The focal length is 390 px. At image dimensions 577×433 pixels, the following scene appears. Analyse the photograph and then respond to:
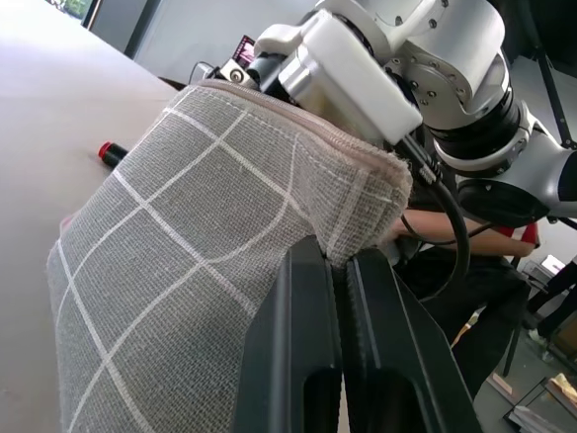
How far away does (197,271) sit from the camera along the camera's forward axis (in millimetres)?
108

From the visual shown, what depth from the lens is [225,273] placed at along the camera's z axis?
10.5 centimetres

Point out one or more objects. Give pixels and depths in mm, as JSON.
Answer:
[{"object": "grey plaid pouch", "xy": [204, 247], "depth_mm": 113}]

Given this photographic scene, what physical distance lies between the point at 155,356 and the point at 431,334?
0.067 meters

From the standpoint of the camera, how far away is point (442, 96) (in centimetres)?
21.5

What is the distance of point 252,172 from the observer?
0.119 meters

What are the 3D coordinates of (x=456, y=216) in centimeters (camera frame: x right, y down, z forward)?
(7.5, 0.0, 17.3)

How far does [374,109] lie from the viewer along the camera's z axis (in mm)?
126

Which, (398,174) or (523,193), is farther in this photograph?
(523,193)

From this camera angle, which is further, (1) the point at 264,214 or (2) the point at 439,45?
(2) the point at 439,45

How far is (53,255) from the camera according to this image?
157 millimetres

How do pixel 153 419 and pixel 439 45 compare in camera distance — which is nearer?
pixel 153 419

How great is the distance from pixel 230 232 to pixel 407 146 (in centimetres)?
6.7

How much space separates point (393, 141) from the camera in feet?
0.421

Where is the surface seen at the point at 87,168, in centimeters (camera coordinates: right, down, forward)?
(-15.0, -3.6, 29.1)

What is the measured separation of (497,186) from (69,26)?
0.691 metres

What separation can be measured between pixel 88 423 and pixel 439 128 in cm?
23.8

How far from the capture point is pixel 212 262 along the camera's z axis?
0.358 feet
